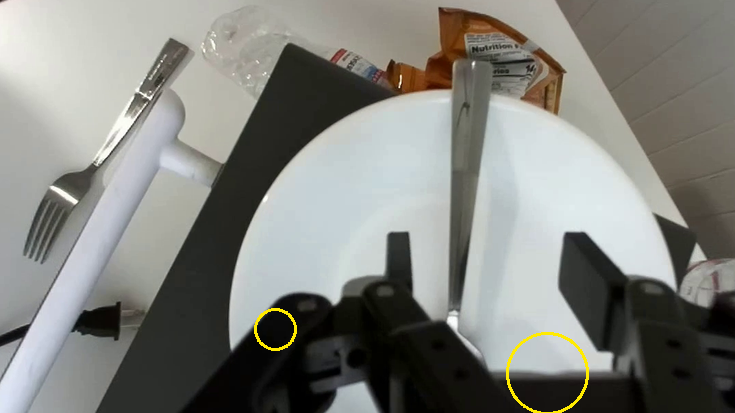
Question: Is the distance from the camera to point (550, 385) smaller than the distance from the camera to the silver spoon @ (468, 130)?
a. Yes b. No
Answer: a

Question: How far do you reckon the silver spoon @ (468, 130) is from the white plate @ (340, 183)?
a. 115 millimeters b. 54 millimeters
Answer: b

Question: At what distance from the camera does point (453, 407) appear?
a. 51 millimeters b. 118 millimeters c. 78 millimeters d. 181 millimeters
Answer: c

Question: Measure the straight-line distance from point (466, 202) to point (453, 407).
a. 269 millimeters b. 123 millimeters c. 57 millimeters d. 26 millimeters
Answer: b

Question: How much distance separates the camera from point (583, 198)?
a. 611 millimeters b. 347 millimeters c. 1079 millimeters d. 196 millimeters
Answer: d

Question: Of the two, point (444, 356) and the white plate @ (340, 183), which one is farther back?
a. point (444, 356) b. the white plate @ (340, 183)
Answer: b

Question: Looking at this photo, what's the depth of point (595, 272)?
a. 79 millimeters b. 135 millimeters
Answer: b

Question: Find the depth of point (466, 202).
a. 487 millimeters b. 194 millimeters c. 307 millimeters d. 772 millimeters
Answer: b

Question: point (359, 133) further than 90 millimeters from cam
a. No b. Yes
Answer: b

